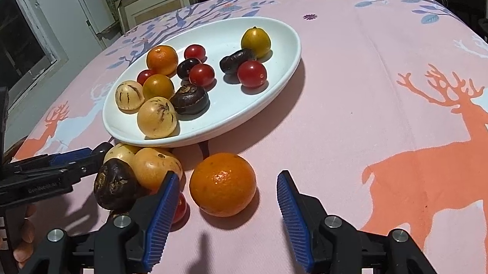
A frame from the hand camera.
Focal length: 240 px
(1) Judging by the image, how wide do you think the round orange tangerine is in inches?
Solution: 1.7 in.
